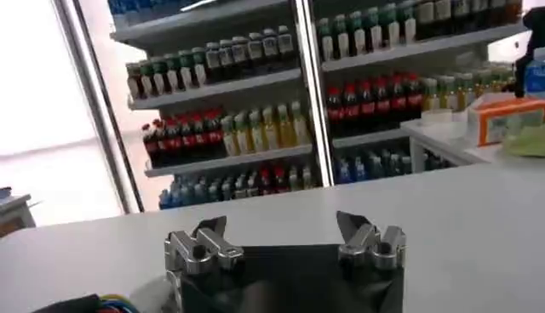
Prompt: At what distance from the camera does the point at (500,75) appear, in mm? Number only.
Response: 1222

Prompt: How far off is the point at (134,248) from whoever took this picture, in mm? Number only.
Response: 522

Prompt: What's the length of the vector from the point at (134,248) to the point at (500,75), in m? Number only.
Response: 1.531

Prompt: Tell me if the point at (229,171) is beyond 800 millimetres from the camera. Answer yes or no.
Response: yes

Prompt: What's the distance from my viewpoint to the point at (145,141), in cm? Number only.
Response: 145.5

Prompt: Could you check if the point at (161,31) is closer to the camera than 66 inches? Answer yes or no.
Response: yes

